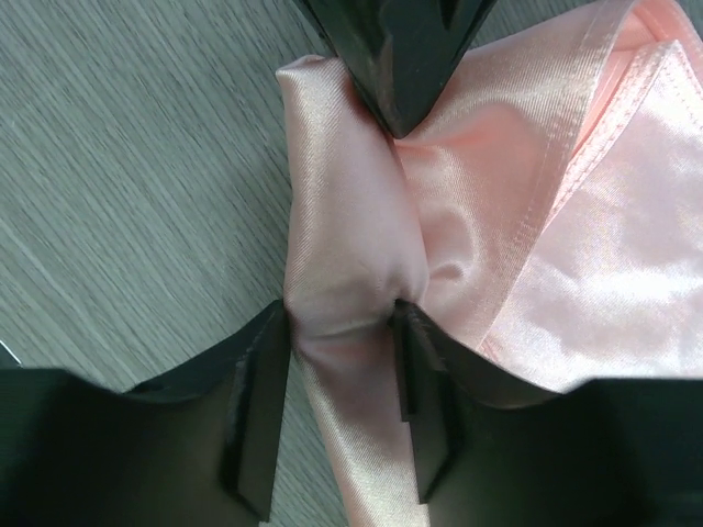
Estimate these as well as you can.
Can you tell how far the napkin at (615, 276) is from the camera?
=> 159 mm
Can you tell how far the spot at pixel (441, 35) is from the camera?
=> 97 mm
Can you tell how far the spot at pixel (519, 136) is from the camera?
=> 128 mm
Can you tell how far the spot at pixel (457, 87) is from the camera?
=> 127 mm
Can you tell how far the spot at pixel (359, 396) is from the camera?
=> 142 mm
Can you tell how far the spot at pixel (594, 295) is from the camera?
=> 160 mm
